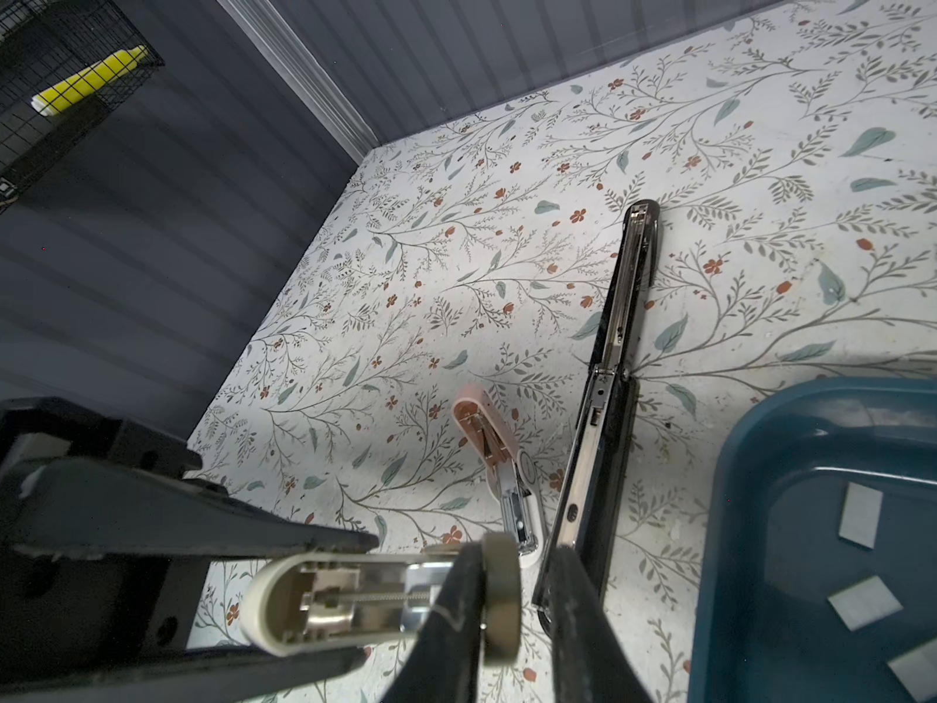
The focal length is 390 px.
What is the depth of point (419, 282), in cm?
46.0
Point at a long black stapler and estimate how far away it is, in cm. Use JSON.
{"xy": [621, 317], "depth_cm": 27.5}
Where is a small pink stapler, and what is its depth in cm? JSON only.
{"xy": [488, 438], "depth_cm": 26.2}
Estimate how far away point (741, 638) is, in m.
0.18
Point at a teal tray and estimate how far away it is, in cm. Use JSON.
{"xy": [768, 426], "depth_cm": 17.2}
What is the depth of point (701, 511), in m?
0.22
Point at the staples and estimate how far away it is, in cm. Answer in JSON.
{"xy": [858, 514], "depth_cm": 18.2}
